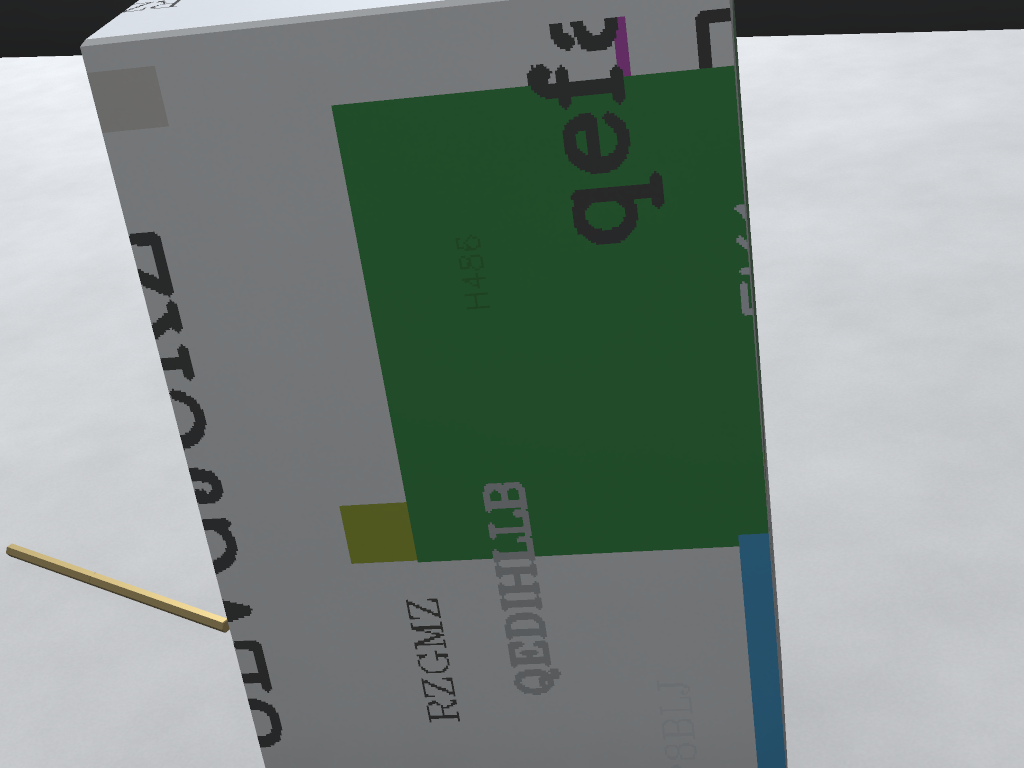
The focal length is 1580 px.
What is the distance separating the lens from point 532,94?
0.748 feet

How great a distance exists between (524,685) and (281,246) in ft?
0.292

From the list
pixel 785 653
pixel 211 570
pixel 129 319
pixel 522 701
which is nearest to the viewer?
pixel 522 701

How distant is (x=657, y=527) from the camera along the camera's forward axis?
0.258 meters

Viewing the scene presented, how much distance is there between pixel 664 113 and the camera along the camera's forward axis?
0.227 meters

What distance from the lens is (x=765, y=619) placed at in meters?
0.264

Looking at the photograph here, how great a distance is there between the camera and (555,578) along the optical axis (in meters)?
0.265

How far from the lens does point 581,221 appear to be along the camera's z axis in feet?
0.774

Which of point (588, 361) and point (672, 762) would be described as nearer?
point (588, 361)

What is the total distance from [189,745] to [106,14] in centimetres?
70.6

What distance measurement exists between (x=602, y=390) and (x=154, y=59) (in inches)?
3.31

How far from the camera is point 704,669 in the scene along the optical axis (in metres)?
0.270

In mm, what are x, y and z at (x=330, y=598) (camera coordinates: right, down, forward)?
(-31, 37, 273)

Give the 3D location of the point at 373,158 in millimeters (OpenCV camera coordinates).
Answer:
(-21, -33, 235)

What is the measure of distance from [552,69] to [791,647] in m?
0.170

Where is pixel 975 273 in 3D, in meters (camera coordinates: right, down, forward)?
(0.150, -0.036, 0.514)

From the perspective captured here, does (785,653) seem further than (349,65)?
Yes

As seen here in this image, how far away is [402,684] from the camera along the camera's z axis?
10.99 inches

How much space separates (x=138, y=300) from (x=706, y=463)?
383 mm

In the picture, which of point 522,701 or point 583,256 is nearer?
point 583,256

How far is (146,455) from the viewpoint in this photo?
476mm

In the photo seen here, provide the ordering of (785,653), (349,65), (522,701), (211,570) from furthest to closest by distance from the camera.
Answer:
(211,570)
(785,653)
(522,701)
(349,65)

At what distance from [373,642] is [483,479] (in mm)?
39
